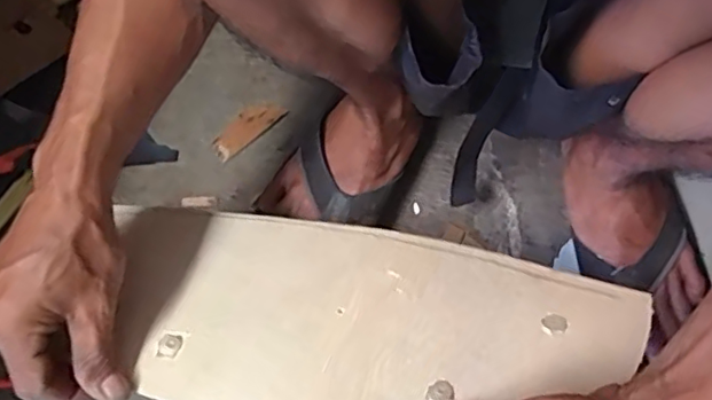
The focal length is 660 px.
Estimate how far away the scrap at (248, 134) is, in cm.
65.7
